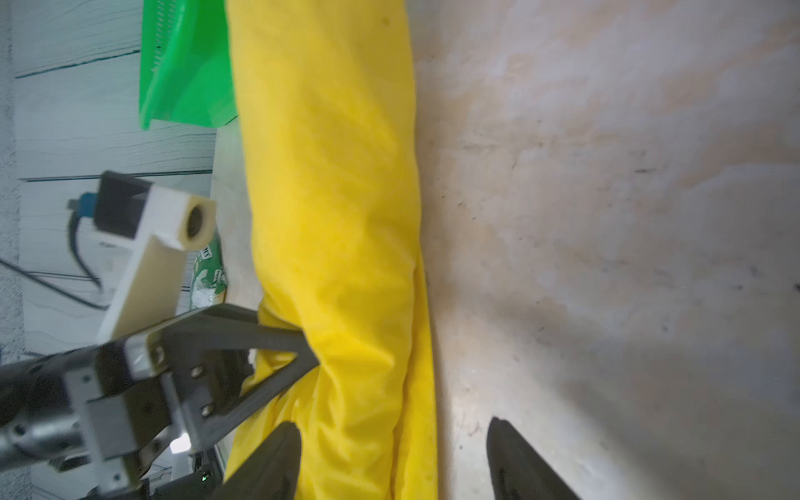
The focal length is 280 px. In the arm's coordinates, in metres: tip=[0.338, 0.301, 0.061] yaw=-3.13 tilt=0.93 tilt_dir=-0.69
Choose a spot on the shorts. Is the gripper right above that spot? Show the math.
Shorts: at (338, 216)
Where the gripper would land: (483, 386)
Error right in the image ~ -0.032 m
Error up in the image ~ 0.069 m
Image right, in the arm's axes = (cos(yaw), sin(yaw)) = (cos(-3.13), sin(-3.13)) = (-1.000, -0.012)
Image up, in the arm's axes = (-sin(yaw), cos(yaw)) = (0.012, -1.000)
Move = error right * image right + error up * image up = -0.032 * (-1.000, -0.012) + 0.069 * (0.012, -1.000) = (0.033, -0.069) m
New position = tip + move = (0.338, 0.301) + (0.033, -0.069) = (0.371, 0.232) m
Distance to move = sqrt(0.033**2 + (-0.069)**2) = 0.076 m
Lined up (within 0.02 m)? 0.076 >= 0.02, so no
